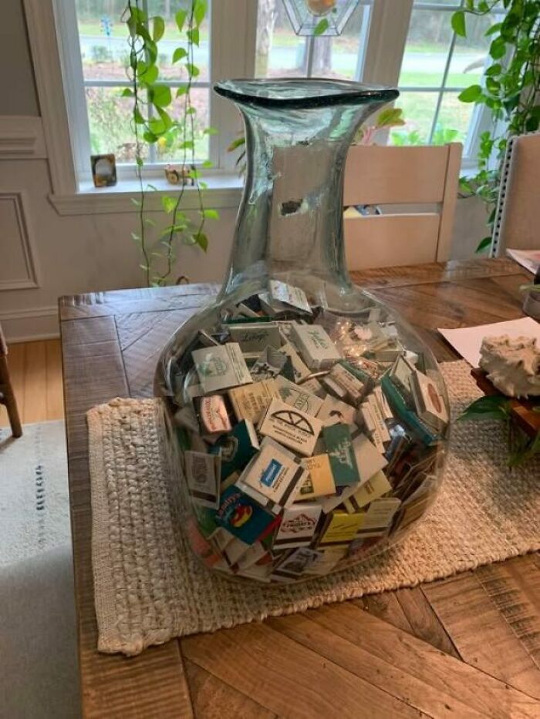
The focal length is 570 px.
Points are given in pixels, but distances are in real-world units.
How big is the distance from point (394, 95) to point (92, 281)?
1735 mm

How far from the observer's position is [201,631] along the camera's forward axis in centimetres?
49

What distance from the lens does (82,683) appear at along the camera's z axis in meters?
0.45

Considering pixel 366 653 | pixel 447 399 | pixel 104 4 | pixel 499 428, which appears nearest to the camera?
pixel 366 653

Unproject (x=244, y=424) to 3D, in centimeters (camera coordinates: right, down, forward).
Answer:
(-2, 5, 46)

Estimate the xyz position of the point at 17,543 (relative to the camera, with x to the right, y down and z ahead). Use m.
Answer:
(-0.59, 0.43, 1.34)

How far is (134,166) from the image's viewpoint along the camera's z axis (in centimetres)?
204

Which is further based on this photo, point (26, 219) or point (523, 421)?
point (26, 219)

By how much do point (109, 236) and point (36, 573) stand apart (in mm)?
1389

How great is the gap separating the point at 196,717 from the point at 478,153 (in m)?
2.58

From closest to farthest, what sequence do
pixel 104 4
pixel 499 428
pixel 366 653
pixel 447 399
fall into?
pixel 366 653
pixel 447 399
pixel 499 428
pixel 104 4

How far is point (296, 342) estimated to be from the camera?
1.76 ft

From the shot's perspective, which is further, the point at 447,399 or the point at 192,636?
the point at 447,399

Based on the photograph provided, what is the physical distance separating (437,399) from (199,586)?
28 centimetres

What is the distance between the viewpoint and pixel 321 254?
60 cm

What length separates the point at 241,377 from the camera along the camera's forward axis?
492mm

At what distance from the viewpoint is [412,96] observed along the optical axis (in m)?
2.32

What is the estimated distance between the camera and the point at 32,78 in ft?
5.56

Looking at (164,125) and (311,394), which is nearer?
(311,394)

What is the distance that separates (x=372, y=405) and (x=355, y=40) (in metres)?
2.01

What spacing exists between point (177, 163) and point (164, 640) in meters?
1.90

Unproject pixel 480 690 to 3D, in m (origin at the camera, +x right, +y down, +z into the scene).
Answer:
(0.17, 0.27, 0.47)

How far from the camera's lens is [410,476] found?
0.52 m
